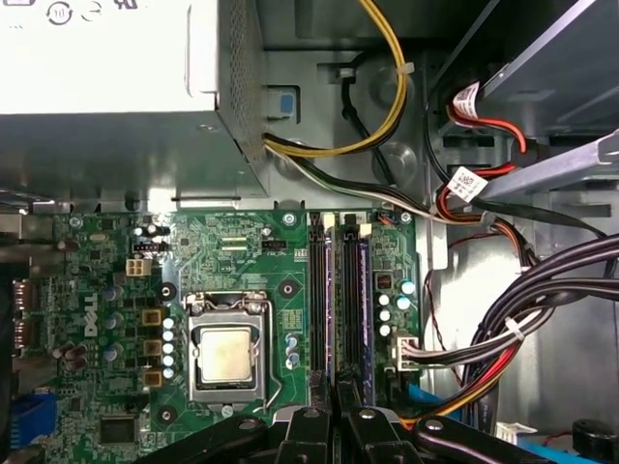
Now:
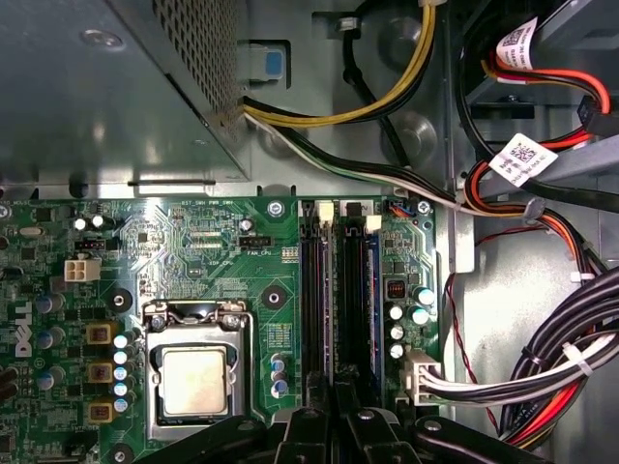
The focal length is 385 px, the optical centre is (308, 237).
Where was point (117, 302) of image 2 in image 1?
[164, 292]
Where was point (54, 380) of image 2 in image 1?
[117, 353]
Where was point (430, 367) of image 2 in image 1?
[410, 341]
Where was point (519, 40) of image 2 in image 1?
[468, 97]
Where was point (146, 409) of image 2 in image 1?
[187, 377]
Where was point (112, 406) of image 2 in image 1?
[162, 374]
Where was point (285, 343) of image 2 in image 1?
[297, 325]
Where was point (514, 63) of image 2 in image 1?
[465, 112]
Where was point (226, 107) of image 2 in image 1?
[256, 145]
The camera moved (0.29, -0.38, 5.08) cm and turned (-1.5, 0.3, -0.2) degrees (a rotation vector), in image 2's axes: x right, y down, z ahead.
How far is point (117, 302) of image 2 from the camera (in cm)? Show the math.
In image 1: (164, 292)
Lens distortion: small
With the camera's turn undone = (164, 292) rotated by (1.5, -0.3, 0.2) degrees = (162, 281)
Shift in x = 162 - 117 = 45 px
Pixels from centre = 162 - 308 = -146 px
Depth = (focal length * move right - pixels from centre * move ahead) / shift = (385 * 0.29 - (-146) * 5.08) / 45 = (111.65 - (-741.68)) / 45 = 853.33 / 45 = 19.0 cm
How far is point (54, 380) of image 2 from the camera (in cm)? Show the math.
In image 1: (117, 353)
Lens distortion: small
With the camera's turn undone = (117, 353) rotated by (1.5, -0.3, 0.2) degrees = (116, 342)
Shift in x = 116 - 54 = 62 px
Pixels from centre = 116 - 308 = -192 px
Depth = (focal length * move right - pixels from centre * move ahead) / shift = (385 * 0.29 - (-192) * 5.08) / 62 = (111.65 - (-975.36)) / 62 = 1087.01 / 62 = 17.5 cm
